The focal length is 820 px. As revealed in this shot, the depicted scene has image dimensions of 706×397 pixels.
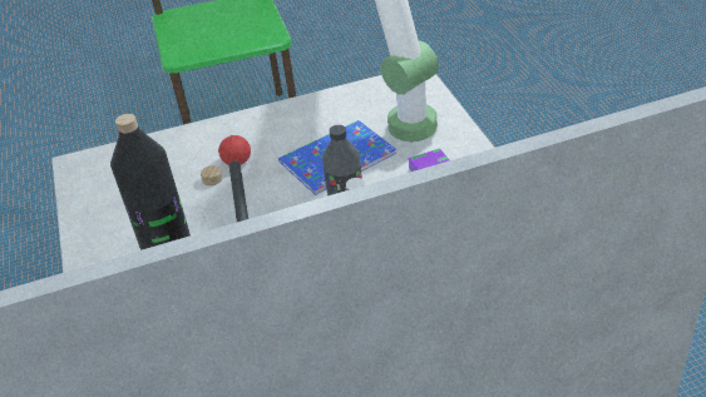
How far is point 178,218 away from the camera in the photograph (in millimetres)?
1423

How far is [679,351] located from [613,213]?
37.0 centimetres

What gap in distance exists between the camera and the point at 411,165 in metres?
1.620

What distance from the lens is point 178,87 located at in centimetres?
281.5

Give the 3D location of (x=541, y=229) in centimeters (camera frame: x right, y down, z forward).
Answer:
(20.9, 3.5, 89.9)

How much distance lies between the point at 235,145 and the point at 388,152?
0.307 metres

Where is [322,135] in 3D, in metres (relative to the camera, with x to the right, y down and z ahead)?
(-0.064, -0.134, 1.751)

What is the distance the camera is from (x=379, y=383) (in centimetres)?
97.2

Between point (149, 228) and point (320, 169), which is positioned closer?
point (149, 228)

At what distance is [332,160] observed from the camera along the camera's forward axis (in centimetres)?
144.9

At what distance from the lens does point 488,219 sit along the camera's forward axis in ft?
2.820

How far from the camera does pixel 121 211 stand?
1.624 metres

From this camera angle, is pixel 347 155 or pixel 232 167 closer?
pixel 347 155

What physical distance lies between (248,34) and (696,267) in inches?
82.96

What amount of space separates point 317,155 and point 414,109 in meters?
0.220

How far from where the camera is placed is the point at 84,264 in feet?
4.990

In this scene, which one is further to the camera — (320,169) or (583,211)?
(320,169)
